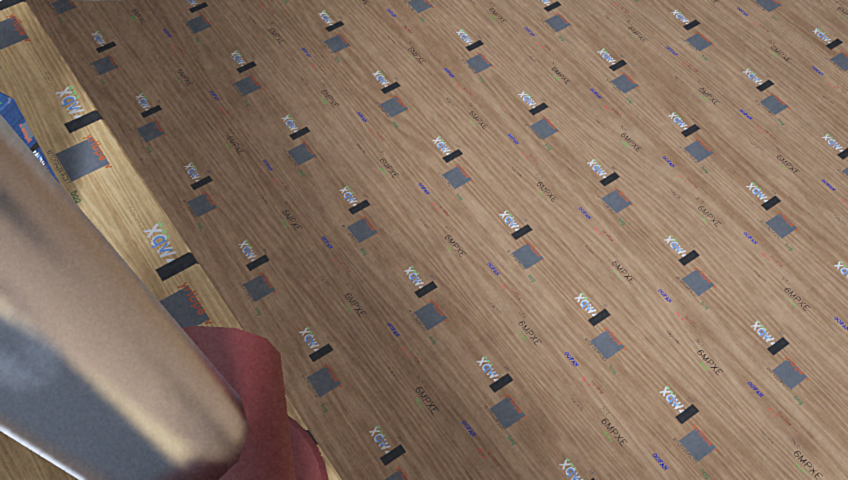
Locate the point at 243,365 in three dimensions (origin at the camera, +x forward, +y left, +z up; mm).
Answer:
(465, 95, -66)

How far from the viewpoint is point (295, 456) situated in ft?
1.79

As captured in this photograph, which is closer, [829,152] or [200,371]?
[200,371]

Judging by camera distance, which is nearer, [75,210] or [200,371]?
[75,210]

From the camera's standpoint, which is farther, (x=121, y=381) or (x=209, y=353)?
(x=209, y=353)

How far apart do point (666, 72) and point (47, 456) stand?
148.1cm

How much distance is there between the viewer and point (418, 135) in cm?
155.8

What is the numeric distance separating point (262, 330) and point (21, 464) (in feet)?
2.51

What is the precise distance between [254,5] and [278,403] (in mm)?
1387

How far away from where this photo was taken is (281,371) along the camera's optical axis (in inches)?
19.75

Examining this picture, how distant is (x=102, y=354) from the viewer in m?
0.31

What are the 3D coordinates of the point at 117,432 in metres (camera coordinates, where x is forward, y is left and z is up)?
(0.344, 0.119, -0.075)

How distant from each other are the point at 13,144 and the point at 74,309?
0.192ft

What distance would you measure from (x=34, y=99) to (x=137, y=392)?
49.9 cm

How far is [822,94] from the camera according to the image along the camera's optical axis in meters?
1.63

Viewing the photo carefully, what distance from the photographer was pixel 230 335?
47.1cm

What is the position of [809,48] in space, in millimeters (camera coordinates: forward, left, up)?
(1693, -734, 365)

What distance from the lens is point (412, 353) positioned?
4.353 ft

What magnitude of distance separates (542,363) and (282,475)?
909 millimetres

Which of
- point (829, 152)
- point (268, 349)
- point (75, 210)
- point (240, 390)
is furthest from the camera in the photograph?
point (829, 152)

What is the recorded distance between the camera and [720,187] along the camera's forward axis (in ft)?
4.95

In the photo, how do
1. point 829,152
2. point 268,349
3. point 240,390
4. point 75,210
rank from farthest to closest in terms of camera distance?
point 829,152, point 268,349, point 240,390, point 75,210

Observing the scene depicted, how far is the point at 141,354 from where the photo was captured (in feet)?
1.09
